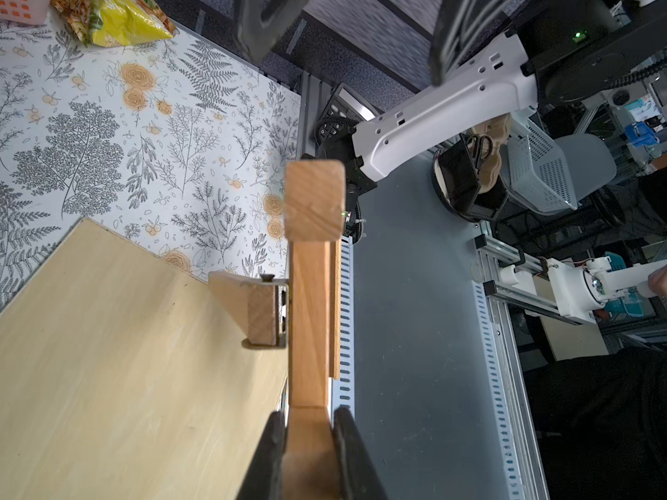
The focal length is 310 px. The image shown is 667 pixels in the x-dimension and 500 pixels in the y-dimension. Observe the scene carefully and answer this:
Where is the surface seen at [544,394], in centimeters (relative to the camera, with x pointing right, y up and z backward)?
(57.6, -37.4, -91.2)

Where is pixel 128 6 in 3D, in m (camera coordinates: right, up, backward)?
(-0.282, 0.313, -0.394)

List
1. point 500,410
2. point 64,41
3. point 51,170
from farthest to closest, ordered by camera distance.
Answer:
point 500,410 → point 64,41 → point 51,170

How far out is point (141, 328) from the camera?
1.067 ft

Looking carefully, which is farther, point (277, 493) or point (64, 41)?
point (64, 41)

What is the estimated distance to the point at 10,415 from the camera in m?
0.246

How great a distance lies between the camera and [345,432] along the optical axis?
7.6cm

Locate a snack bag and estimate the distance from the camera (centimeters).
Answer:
(109, 14), 38.3 centimeters

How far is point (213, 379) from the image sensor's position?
35.2 centimetres

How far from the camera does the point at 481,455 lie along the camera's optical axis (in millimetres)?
565

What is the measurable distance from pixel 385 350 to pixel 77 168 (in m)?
0.500

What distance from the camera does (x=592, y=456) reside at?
78.6 centimetres

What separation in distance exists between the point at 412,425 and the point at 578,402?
23.93 inches

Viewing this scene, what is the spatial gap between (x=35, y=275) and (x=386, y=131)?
0.416 meters

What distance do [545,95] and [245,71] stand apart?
1.564ft

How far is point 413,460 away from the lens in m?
0.478

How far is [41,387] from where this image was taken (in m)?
0.263

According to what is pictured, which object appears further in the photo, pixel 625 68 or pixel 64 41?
pixel 64 41
